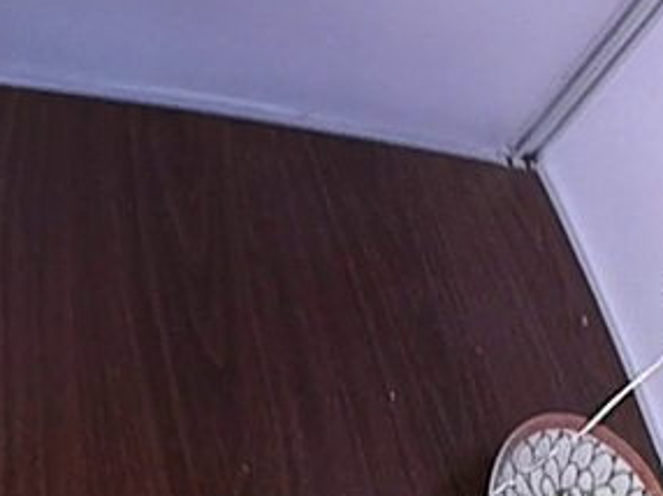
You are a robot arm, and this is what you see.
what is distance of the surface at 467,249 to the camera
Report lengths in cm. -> 73.5 centimetres from the camera.
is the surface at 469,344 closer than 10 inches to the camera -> no
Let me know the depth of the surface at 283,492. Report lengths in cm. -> About 49.8 centimetres.
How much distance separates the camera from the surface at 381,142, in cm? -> 77.2 centimetres.
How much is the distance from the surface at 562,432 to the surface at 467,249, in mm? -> It's about 203 millimetres.
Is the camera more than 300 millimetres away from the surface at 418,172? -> yes
